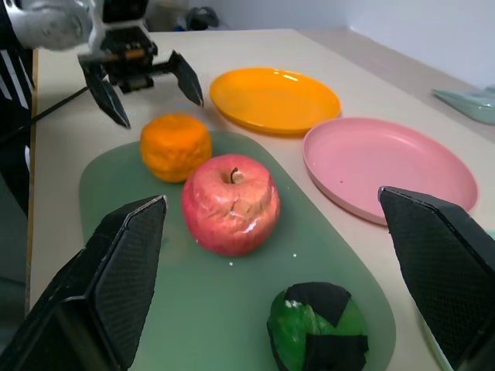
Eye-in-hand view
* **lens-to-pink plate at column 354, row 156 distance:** 15.0 in
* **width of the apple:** 2.9 in
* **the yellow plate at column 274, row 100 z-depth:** 18.8 in
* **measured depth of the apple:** 8.5 in
